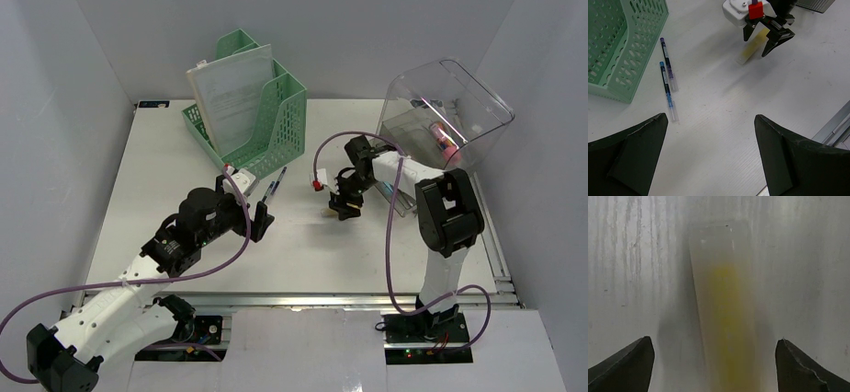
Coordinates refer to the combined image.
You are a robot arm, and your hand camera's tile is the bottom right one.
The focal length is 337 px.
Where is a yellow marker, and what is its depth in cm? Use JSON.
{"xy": [731, 355], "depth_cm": 14.5}
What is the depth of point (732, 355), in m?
0.14
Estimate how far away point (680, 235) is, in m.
0.14
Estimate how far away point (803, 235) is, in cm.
13.7
